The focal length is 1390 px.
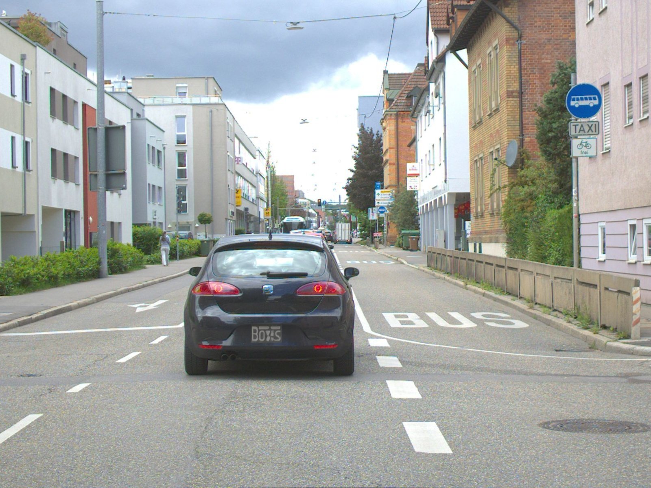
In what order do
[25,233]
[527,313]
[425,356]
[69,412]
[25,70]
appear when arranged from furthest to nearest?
[25,233]
[25,70]
[527,313]
[425,356]
[69,412]

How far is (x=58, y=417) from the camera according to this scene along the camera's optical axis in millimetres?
11348

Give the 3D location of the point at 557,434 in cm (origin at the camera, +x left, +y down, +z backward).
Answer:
(-173, 141, -1037)

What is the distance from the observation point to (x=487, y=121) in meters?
52.3

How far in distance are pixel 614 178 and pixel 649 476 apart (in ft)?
67.4

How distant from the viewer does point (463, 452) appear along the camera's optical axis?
959 centimetres

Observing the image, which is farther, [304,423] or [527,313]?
[527,313]

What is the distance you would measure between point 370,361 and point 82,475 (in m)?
7.70

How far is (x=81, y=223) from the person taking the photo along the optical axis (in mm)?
68443

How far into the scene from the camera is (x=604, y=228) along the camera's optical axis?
2966 cm

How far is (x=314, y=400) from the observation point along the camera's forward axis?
12245mm

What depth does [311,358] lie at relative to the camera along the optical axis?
13.2m

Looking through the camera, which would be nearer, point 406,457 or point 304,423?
point 406,457

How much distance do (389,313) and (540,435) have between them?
15.8m

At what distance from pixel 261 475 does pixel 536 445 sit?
2.22 m

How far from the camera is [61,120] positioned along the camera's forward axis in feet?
204

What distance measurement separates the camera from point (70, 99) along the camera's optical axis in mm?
64398

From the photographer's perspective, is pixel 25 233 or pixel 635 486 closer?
pixel 635 486

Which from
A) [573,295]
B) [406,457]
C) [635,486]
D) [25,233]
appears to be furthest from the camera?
[25,233]

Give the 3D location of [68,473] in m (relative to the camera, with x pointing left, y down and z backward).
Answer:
(1.62, 1.43, -8.79)

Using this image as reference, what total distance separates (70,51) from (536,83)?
116 feet

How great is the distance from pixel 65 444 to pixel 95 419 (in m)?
1.18

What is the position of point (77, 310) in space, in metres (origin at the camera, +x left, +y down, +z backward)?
(5.17, 1.37, -29.14)
